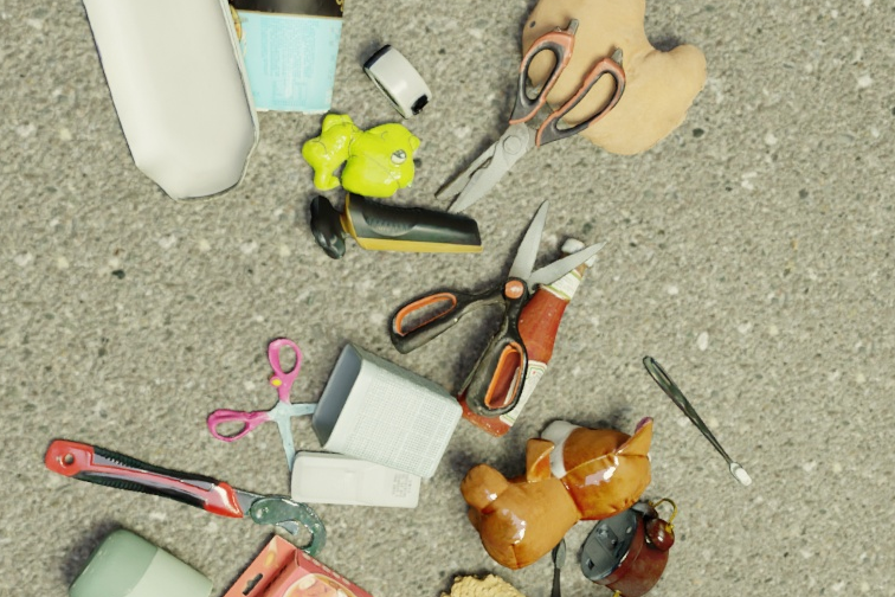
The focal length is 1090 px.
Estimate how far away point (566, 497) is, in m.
1.006
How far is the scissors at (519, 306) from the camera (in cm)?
103.5
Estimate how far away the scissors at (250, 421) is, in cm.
104.5
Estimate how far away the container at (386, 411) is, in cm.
102.6
